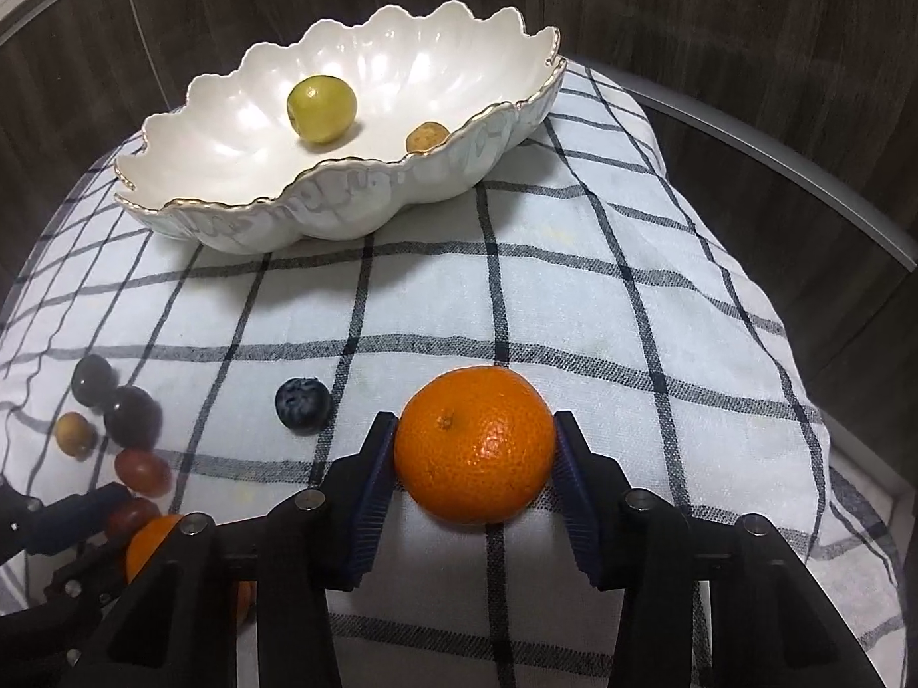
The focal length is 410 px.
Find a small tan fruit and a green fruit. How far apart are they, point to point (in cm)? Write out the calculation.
Small tan fruit: pixel (426, 136), depth ≈ 20.3 cm
Green fruit: pixel (322, 110), depth ≈ 22.2 cm
Offset across the image ≈ 7.8 cm
Depth offset = 22.2 − 20.3 = 1.9 cm
Distance = √(offset across the image² + depth offset²) = √(7.8² + 1.9²) = 8.0 cm
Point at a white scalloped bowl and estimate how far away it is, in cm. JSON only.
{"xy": [335, 199], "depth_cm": 13.5}
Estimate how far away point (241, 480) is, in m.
0.125
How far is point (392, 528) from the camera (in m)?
0.116
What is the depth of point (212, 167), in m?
0.238
